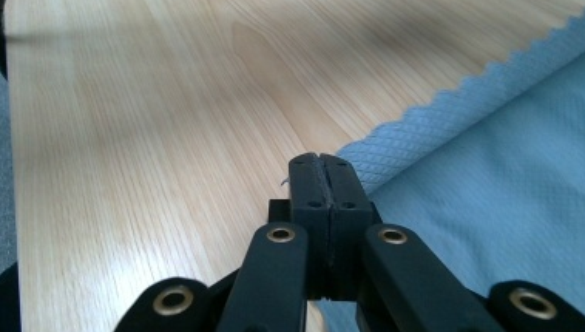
Find the real distance, not the image one, between the spot at column 161, row 135 and the cloth at column 519, row 178. Give it in cm.

17.3

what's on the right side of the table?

a light blue cloth

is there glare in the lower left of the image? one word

Yes

distance from camera to the cloth at column 519, row 178? Give it in cm.

15.5

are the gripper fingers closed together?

Yes, the two fingers are pressed together.

